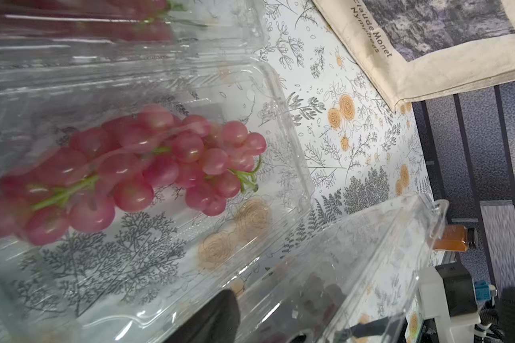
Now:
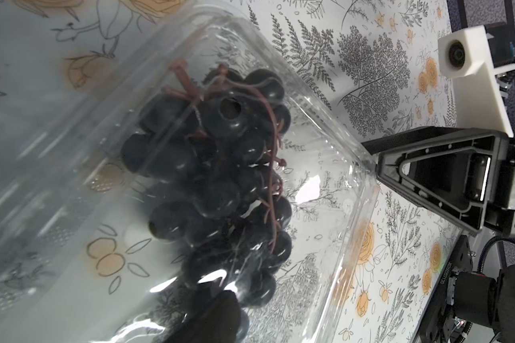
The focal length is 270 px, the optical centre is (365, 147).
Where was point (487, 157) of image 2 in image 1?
hidden
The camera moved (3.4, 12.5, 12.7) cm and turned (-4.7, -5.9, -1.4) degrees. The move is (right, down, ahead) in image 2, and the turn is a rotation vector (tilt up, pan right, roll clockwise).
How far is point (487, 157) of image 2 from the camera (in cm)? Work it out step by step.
Match in image 1: hidden, so can't triangulate
Depth by eye ≈ 17.7 cm
